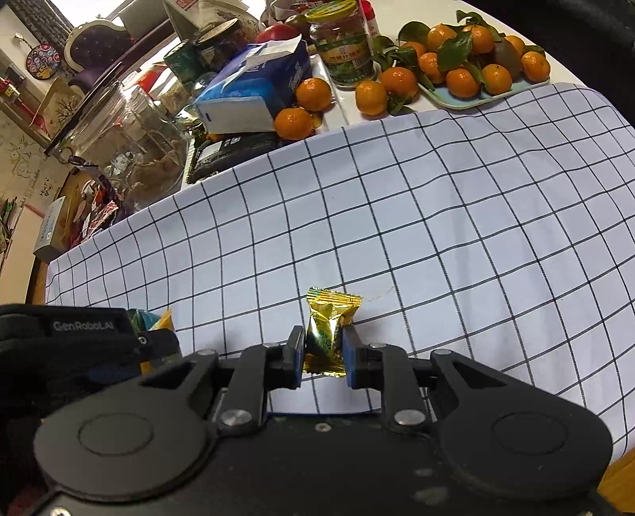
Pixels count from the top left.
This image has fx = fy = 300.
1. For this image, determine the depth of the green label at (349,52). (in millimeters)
294 millimeters
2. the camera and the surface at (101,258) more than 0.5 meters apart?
nope
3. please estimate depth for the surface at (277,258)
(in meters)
0.279 meters
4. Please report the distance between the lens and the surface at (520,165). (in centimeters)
23.2 centimeters
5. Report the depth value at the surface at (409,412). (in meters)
0.057 meters
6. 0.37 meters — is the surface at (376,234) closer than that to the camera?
yep
